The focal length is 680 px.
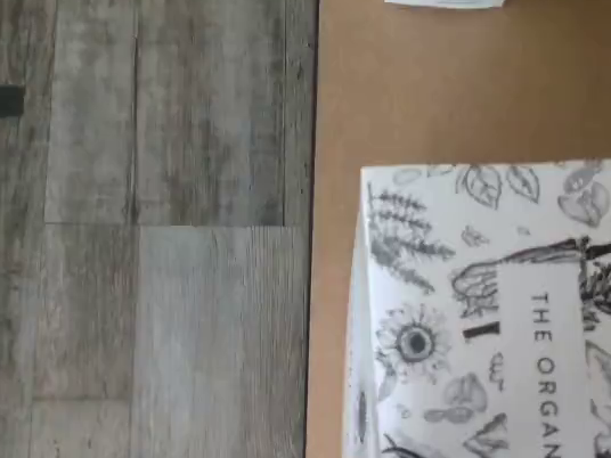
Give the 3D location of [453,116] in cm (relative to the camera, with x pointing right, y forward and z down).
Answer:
(7.1, 32.7, -5.4)

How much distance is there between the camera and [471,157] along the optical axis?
1.064ft

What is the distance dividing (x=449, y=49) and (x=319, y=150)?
0.081 meters

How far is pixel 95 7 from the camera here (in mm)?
414

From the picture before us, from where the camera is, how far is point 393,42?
33.2 centimetres

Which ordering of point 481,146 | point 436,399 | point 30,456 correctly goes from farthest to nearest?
point 30,456 > point 481,146 > point 436,399

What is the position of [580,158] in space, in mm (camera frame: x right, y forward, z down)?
(131, 323, -33)

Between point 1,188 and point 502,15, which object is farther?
point 1,188

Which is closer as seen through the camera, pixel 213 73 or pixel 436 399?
pixel 436 399

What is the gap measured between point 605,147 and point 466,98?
0.070 metres

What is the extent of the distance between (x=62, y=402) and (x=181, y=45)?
21.3cm

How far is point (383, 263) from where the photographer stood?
13.8cm

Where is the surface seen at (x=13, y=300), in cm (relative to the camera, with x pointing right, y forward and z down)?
(-16.2, 39.2, 3.9)

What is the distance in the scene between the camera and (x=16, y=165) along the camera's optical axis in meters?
0.402

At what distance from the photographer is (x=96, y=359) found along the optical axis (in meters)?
0.388

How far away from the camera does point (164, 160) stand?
0.402m

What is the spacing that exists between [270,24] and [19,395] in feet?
0.831

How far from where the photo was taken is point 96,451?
38.1cm

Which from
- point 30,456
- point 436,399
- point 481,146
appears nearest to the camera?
point 436,399

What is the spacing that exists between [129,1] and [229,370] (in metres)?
0.224

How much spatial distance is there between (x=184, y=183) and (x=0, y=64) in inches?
5.03

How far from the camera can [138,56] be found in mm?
410
